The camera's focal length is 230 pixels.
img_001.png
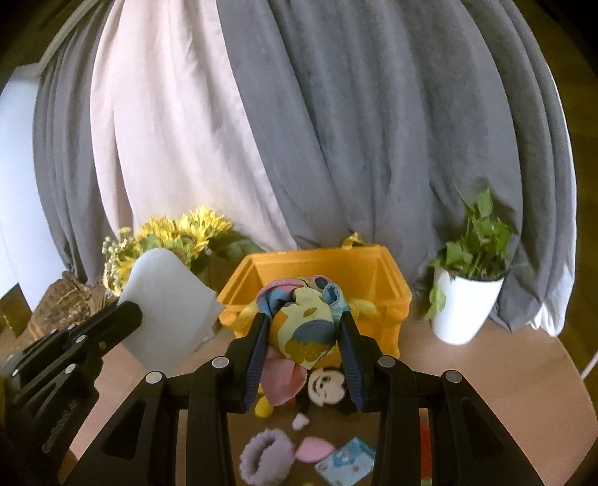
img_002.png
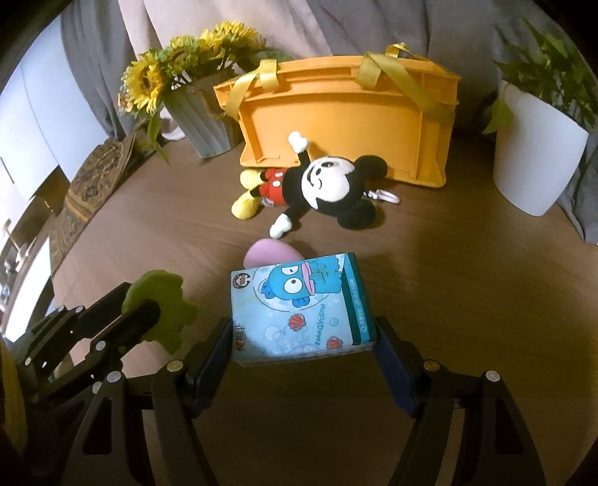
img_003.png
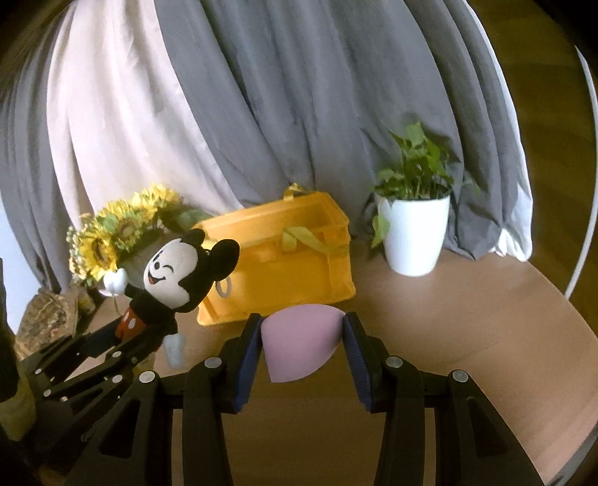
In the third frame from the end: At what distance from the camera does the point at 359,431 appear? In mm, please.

About 245 millimetres.

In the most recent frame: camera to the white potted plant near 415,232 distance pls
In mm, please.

About 343 millimetres.

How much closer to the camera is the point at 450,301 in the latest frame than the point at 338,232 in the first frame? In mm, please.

137 millimetres.

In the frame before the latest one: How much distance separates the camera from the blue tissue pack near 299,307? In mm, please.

About 108 millimetres.

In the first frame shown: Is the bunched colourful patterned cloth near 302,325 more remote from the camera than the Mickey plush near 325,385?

No.

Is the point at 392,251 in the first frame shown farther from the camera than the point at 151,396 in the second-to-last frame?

Yes.

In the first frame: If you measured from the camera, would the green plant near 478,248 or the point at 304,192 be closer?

The green plant near 478,248.

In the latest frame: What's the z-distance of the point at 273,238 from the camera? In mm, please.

About 311 millimetres.

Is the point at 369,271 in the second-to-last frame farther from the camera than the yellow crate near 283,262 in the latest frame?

No.

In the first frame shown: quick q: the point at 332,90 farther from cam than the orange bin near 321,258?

No.

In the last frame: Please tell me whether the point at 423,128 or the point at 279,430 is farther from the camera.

The point at 423,128.

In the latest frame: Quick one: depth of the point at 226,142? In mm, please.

About 409 millimetres.

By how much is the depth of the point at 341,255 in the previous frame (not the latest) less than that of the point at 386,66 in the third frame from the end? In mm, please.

139 millimetres.

